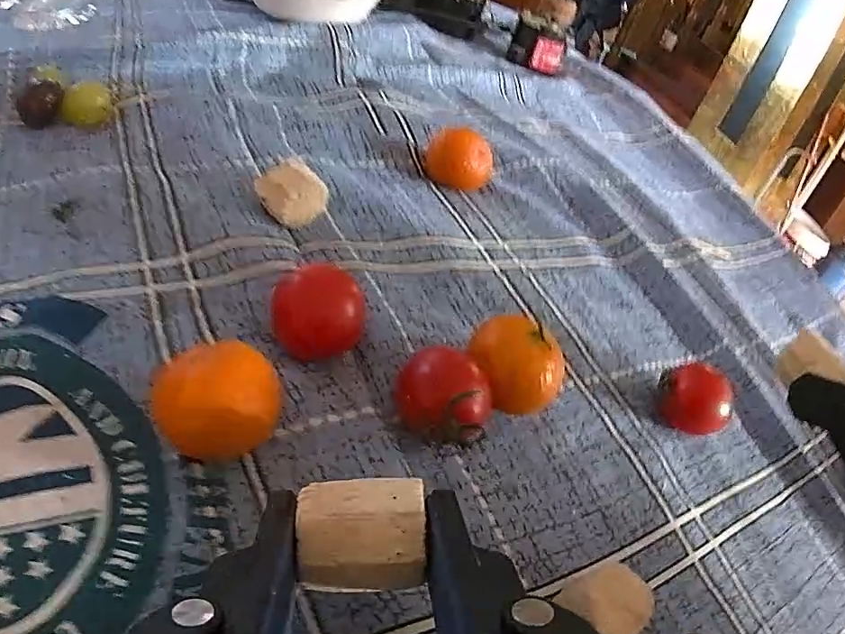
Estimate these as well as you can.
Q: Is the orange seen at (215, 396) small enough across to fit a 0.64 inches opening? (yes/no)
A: no
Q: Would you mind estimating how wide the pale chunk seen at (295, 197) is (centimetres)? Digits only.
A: 2.6
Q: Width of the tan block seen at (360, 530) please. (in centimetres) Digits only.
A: 2.6
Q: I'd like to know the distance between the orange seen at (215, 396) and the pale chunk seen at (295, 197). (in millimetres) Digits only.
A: 116
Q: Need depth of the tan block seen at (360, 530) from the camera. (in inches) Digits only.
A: 4.2
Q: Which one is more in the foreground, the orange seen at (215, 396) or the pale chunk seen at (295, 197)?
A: orange
